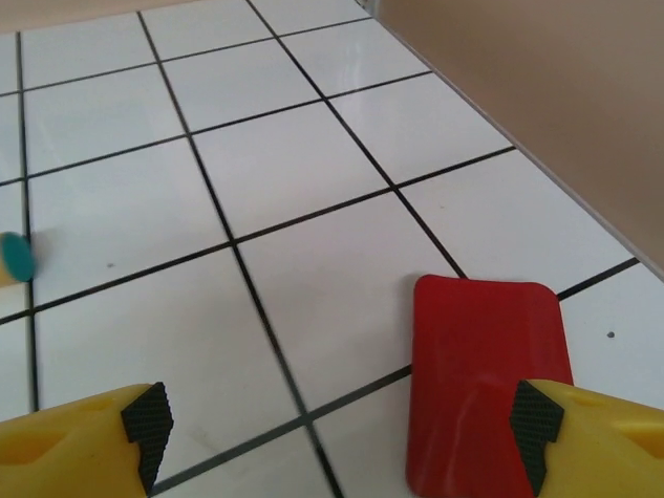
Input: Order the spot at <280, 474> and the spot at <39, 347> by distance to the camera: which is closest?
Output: the spot at <280, 474>
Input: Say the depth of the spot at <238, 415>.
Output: 168 millimetres
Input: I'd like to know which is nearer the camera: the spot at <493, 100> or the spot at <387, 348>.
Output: the spot at <387, 348>
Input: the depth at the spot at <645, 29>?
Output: 235 millimetres
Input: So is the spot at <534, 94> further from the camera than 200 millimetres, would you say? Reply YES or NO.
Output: YES
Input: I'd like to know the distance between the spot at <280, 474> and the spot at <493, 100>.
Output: 315 millimetres
